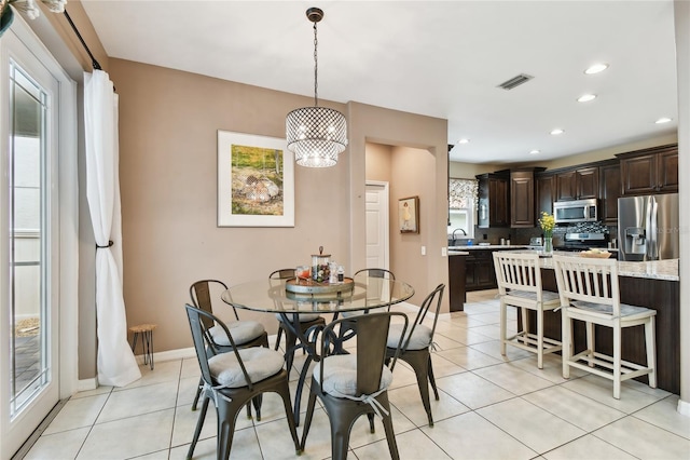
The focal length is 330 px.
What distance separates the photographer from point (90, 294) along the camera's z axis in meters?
2.65

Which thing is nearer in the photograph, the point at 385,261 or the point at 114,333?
the point at 114,333

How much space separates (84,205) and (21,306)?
909 mm

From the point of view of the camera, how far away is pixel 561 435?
2016 mm

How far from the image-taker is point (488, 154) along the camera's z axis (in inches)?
272

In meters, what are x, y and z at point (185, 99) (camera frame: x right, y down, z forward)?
(-1.58, -1.29, 3.28)

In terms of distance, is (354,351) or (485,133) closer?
(354,351)

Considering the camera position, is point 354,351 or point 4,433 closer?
point 4,433

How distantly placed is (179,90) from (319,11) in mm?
1712

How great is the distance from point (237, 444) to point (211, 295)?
1752mm

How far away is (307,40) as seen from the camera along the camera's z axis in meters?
2.75

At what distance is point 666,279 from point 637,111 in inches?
124

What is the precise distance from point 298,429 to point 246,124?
2902 mm

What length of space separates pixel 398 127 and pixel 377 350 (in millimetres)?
3391

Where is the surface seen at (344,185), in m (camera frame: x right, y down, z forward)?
(-0.01, -0.55, 4.05)

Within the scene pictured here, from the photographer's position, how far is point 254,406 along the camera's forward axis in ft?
7.28

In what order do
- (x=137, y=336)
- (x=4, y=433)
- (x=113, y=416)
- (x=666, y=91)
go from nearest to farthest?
(x=4, y=433) → (x=113, y=416) → (x=137, y=336) → (x=666, y=91)

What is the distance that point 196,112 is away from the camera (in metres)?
3.32

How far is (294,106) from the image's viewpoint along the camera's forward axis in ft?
12.5

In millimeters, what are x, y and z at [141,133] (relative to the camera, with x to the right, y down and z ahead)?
(-1913, -908, 3105)

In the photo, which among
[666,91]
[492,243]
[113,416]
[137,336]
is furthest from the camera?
[492,243]

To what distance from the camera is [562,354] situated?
9.93 feet

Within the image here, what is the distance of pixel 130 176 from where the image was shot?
3.06m
